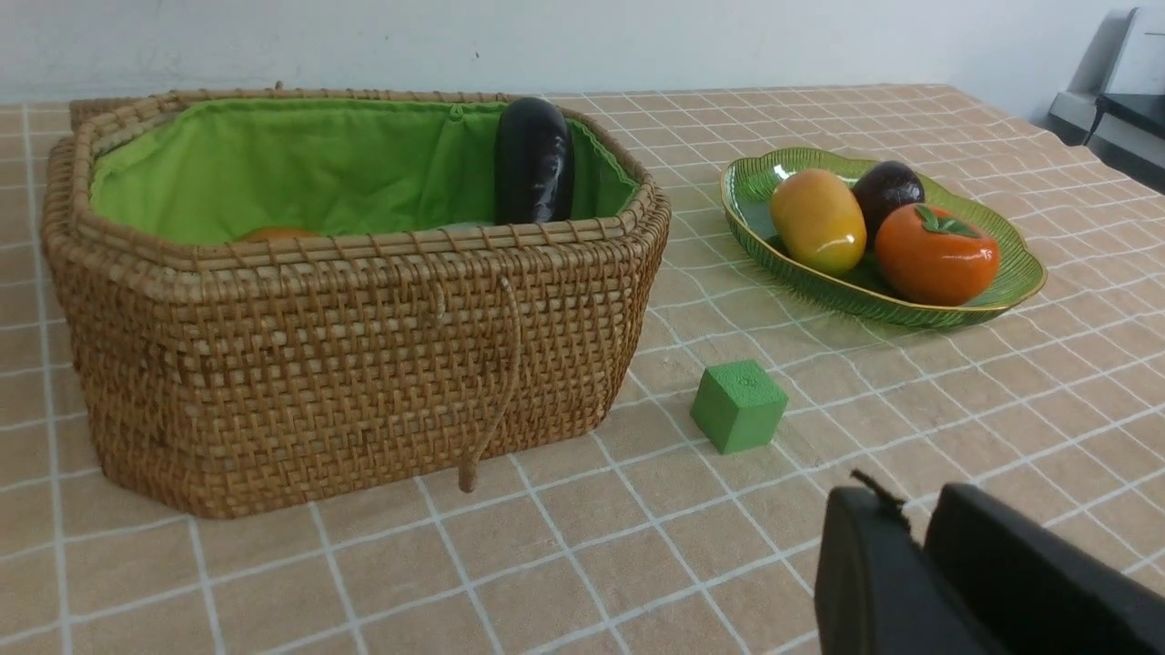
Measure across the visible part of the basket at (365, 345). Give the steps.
Actual size ≈ 20.1 cm
Opposite edges: (353, 91), (364, 487)
Size in the image = √((364 - 353)² + (487 - 91)²) = 396 px
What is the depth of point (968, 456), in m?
0.502
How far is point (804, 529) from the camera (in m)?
0.421
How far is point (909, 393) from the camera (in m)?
0.543
